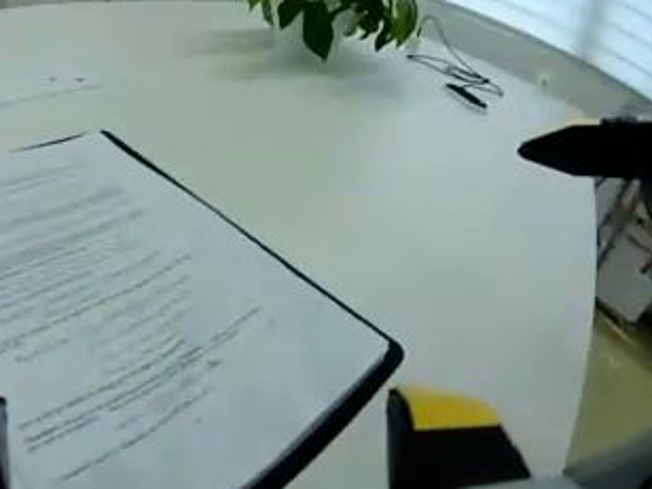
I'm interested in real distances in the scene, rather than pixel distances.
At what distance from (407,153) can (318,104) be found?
0.145 meters

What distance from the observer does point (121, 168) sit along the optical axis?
1.001 ft

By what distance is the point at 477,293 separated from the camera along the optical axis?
0.330 m

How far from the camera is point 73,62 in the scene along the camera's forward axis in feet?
1.623

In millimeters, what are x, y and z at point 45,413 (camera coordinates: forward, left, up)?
(146, 108, -74)

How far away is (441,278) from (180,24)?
79.7cm

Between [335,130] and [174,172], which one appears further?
[335,130]

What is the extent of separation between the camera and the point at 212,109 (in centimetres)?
47.0

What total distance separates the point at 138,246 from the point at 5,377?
0.377ft

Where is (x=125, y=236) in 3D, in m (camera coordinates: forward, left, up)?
(0.247, 0.118, 0.004)

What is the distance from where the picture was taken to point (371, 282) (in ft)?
0.996

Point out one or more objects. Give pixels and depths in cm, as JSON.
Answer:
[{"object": "printed page", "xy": [130, 301], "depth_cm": 21.0}]

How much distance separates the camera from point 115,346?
186 mm

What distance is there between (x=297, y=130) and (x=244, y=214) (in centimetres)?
19.2

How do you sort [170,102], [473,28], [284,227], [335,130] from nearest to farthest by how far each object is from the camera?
[284,227] < [170,102] < [335,130] < [473,28]

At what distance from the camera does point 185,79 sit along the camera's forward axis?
1.737 feet

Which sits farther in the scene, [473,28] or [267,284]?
[473,28]

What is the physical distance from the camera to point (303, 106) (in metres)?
0.553
